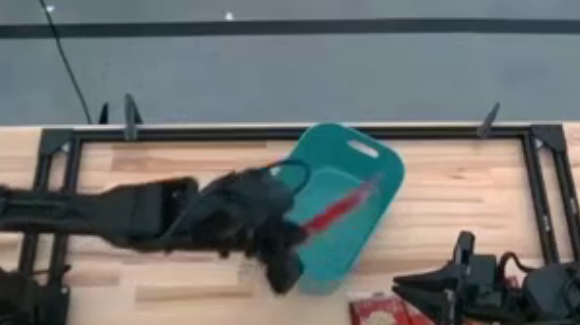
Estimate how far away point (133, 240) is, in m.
0.70
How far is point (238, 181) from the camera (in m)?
0.70
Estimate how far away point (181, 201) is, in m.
0.72
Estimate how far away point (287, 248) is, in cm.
78.4
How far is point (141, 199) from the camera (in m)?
0.71
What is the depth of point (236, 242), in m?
0.78
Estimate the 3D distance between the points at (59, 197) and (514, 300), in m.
0.56
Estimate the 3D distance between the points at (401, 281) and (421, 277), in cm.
2.7
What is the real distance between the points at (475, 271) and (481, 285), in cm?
2.0
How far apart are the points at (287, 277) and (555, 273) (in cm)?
31.7
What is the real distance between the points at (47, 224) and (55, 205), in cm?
2.3
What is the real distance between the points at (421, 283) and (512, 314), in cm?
12.2
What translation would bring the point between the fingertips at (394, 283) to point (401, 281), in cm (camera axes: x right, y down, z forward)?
1.1, -0.2, 0.3
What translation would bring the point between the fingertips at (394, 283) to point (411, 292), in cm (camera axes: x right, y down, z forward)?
2.0, 1.1, -2.0
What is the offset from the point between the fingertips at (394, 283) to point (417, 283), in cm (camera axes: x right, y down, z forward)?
3.2, 0.0, 0.2
